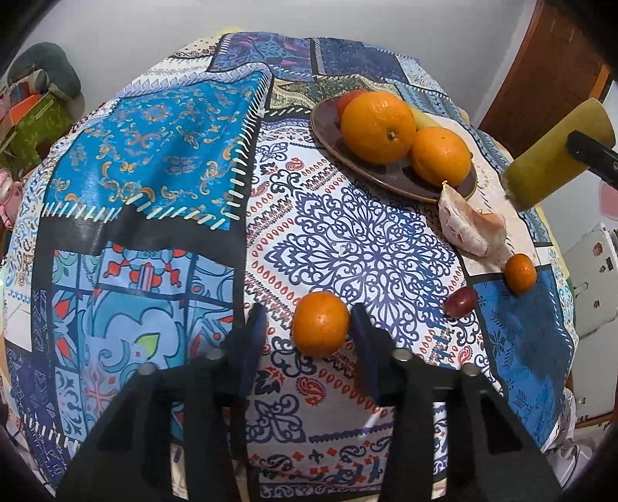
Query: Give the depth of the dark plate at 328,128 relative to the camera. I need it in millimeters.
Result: About 215 millimeters.
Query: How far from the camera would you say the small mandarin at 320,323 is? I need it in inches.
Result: About 4.3 inches.
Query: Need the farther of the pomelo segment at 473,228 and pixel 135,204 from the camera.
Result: The pomelo segment at 473,228.
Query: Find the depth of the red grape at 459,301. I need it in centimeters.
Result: About 13.6 centimeters.
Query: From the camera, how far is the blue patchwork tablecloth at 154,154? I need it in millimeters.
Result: About 158 millimeters.
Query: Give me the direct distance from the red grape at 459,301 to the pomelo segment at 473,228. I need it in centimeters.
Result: About 6.4 centimeters.
